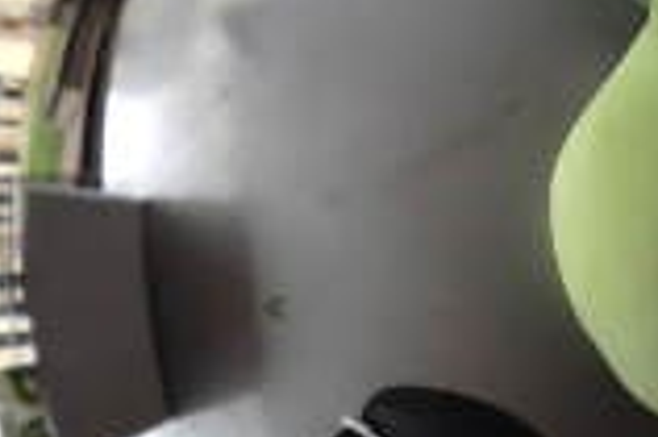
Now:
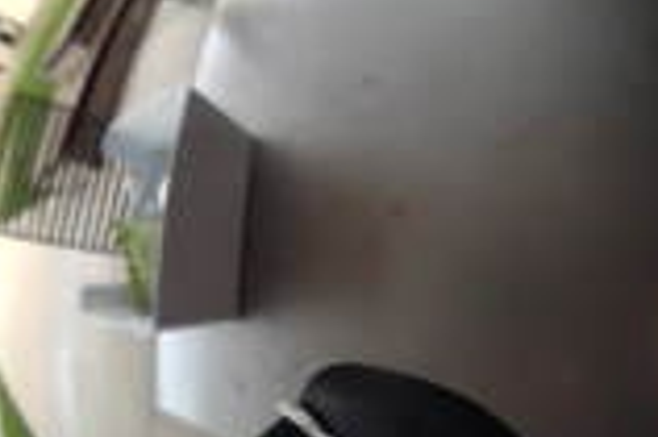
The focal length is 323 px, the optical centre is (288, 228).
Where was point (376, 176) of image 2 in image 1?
[264, 258]
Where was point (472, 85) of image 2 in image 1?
[382, 68]
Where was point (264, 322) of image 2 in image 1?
[198, 424]
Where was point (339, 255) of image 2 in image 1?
[243, 366]
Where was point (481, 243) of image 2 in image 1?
[416, 379]
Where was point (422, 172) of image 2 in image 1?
[318, 251]
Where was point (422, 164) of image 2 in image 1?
[317, 236]
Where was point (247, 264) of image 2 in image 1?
[173, 358]
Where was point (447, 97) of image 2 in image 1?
[344, 104]
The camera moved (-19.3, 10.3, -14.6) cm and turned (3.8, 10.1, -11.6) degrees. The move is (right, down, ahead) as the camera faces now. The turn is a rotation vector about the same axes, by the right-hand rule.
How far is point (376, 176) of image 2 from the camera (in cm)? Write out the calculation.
Match in image 1: (264, 258)
Lens distortion: small
With the camera's turn undone = (264, 258) rotated by (-3.8, -10.1, 11.6) degrees = (197, 269)
Disparity in x = 197 - 376 = -179 px
Pixels from centre = 197 - 288 = -91 px
Depth = (focal length · move right - pixels from centre · move ahead) / disparity = (323 · (-19.3) - (-91) · (-14.6)) / (-179) = (-6233.9 - 1328.6) / (-179) = -7562.5 / (-179) = 42.2 cm
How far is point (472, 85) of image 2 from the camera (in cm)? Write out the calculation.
Match in image 1: (382, 68)
Lens distortion: too large to triangulate
Depth ≈ 36.2 cm
